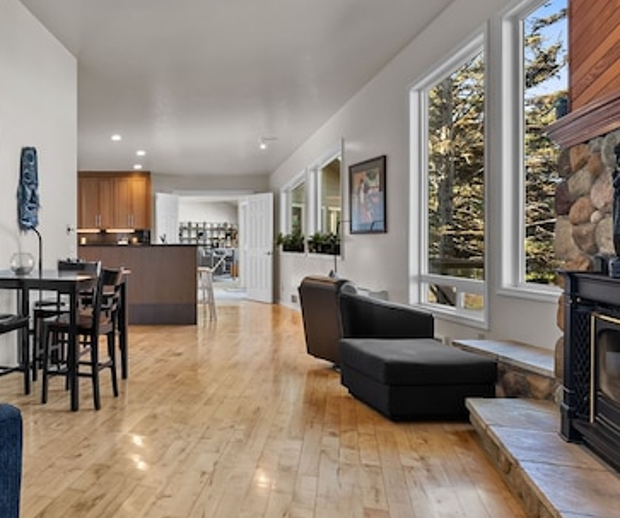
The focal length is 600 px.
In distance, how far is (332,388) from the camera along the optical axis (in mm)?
4600

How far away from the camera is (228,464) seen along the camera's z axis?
2.97 meters

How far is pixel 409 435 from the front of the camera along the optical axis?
11.6 ft

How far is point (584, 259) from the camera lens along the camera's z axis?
9.20 ft

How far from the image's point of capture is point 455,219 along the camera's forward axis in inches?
203

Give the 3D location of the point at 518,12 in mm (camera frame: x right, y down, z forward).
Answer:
(1348, -1612, 4039)

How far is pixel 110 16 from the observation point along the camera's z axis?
4884 millimetres

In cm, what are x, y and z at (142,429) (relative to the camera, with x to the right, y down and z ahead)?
(-98, 99, 346)

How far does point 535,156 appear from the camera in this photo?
4051mm

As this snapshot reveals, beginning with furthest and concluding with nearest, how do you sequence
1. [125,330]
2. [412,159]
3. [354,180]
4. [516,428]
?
[354,180] > [412,159] > [125,330] > [516,428]

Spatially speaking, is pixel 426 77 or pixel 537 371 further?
pixel 426 77

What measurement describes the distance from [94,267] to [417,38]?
3.60 metres

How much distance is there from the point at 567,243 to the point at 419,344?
59.1 inches

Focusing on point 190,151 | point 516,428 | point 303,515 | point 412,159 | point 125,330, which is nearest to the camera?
point 303,515

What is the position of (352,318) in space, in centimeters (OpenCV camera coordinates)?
(32, 47, 481)

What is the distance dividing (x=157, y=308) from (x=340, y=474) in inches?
217

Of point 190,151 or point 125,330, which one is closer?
point 125,330

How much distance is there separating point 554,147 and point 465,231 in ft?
4.03

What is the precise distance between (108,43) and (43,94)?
80 centimetres

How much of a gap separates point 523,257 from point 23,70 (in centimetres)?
422

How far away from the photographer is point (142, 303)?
26.0 feet

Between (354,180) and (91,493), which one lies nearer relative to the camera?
(91,493)

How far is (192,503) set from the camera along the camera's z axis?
2513 millimetres
